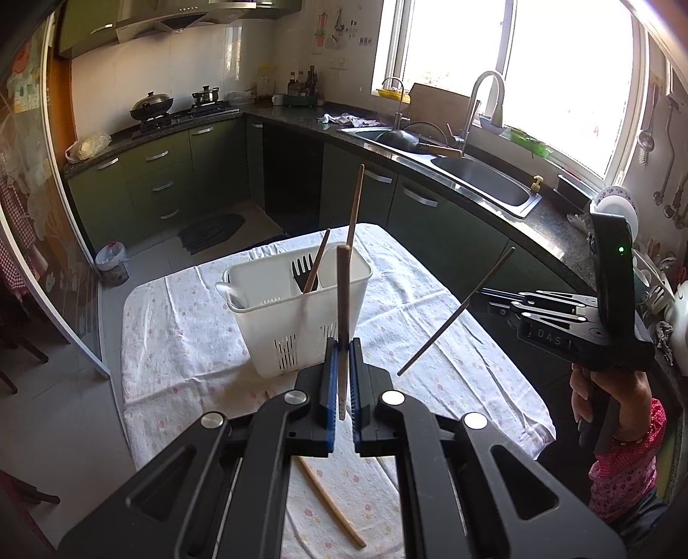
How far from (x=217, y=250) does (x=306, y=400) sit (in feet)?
5.670

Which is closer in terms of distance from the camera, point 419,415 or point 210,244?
point 419,415

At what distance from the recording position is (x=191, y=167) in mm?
1424

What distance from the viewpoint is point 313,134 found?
3.329 ft

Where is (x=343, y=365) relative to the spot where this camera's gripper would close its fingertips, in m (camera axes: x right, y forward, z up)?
(0.001, -0.013, -0.004)

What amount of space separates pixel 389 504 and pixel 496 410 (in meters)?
0.211

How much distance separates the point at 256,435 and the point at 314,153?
1.197 meters

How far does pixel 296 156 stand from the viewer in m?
1.204

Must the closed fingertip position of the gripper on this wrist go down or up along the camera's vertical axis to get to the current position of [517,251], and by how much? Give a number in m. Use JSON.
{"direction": "up", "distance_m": 0.115}

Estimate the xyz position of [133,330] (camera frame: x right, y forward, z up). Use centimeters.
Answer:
(-35.7, 34.6, -8.3)

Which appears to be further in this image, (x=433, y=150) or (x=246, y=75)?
(x=246, y=75)

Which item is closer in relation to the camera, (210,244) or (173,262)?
(173,262)

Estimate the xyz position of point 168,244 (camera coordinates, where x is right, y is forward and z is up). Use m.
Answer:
(-1.243, 1.590, 0.269)

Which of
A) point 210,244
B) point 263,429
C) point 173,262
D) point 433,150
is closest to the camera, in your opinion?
point 263,429

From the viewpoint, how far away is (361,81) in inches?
51.59

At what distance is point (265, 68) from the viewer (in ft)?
5.343

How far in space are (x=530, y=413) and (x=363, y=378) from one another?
0.409 m

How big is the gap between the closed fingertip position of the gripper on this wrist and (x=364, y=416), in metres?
0.059

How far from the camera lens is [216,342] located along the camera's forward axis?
14.24 inches

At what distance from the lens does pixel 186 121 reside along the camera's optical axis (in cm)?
122.8

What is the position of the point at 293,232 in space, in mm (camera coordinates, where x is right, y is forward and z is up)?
(-293, 1577, 302)

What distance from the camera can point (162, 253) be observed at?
1516 mm

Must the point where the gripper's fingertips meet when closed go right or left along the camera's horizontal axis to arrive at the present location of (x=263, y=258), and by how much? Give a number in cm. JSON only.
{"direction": "left", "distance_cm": 8.1}

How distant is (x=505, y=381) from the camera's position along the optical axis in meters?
0.353

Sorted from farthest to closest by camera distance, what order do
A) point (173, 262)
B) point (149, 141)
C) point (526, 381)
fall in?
1. point (173, 262)
2. point (149, 141)
3. point (526, 381)

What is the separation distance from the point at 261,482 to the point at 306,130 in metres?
1.237

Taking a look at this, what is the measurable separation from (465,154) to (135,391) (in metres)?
1.346
